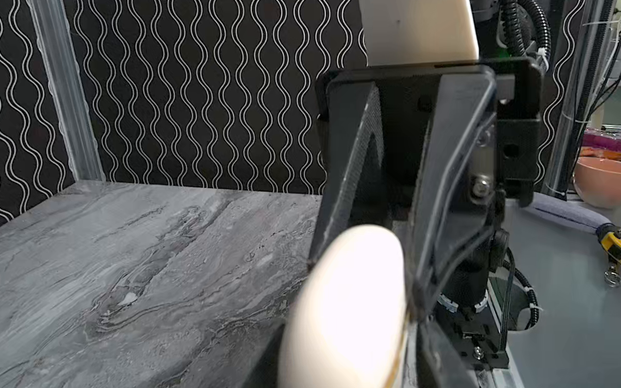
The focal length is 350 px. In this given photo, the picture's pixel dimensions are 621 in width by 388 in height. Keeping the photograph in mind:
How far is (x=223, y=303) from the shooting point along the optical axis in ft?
1.659

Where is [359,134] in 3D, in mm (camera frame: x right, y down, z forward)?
(19, -21, 127)

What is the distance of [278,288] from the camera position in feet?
1.718

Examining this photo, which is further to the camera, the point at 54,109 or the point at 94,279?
the point at 54,109

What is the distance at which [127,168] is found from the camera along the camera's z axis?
880 mm

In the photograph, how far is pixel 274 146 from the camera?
0.771 meters

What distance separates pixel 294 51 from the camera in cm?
66.4

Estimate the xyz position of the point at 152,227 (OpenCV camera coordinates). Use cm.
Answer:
(-26.7, 4.9, 66.6)

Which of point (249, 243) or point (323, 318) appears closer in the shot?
point (323, 318)

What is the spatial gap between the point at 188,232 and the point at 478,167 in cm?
59.2

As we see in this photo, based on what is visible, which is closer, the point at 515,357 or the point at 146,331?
the point at 515,357

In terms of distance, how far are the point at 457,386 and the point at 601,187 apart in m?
0.775

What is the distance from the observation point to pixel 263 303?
0.501 metres

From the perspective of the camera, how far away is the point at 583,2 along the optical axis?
51.3 cm

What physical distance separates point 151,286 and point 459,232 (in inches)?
19.91

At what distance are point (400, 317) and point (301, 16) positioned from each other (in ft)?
2.127

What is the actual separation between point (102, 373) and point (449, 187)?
1.489ft

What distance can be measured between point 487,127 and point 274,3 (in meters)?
0.612

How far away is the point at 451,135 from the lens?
0.111 meters

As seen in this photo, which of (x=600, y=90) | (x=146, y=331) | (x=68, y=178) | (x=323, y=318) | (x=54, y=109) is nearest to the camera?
(x=323, y=318)

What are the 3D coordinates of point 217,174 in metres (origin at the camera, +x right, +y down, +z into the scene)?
(-0.206, -0.049, 0.837)

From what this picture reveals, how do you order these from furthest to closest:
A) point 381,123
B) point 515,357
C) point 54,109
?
1. point 54,109
2. point 515,357
3. point 381,123

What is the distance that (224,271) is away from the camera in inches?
22.10
